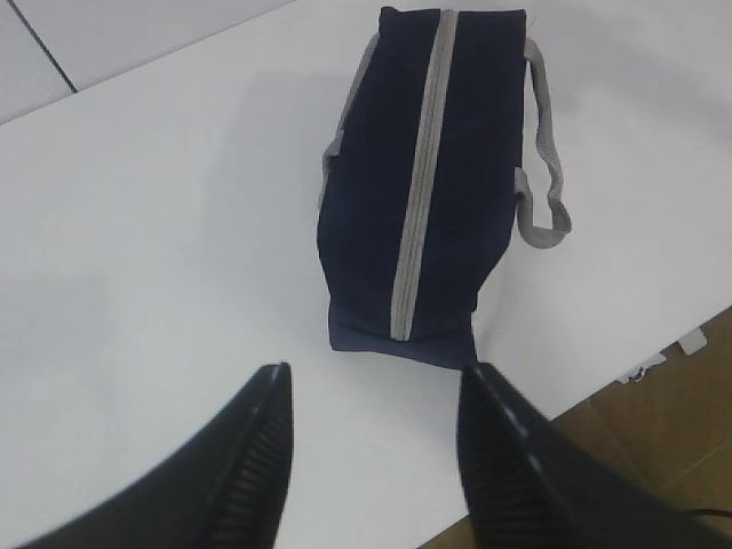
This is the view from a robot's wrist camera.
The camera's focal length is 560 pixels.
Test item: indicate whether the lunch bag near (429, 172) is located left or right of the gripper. right
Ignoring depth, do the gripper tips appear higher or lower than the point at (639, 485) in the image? Higher
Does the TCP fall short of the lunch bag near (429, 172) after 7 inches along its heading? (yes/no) Yes
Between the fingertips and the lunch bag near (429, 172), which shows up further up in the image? The lunch bag near (429, 172)
